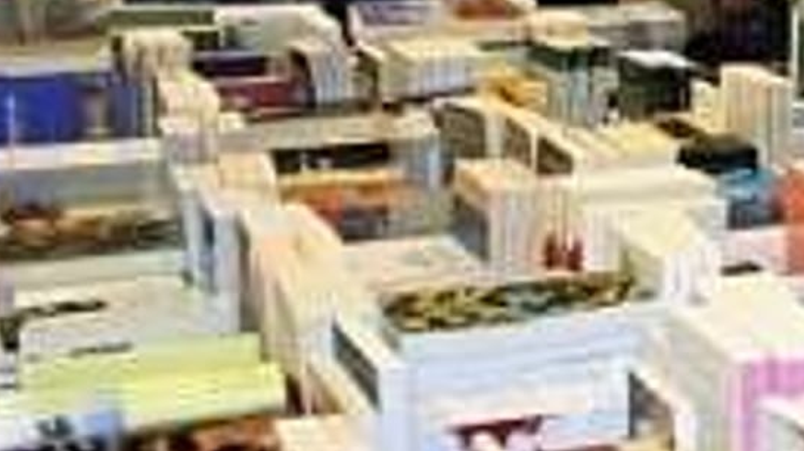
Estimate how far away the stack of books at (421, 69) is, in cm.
275.8
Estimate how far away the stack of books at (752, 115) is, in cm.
227.9
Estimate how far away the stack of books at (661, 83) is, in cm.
255.7
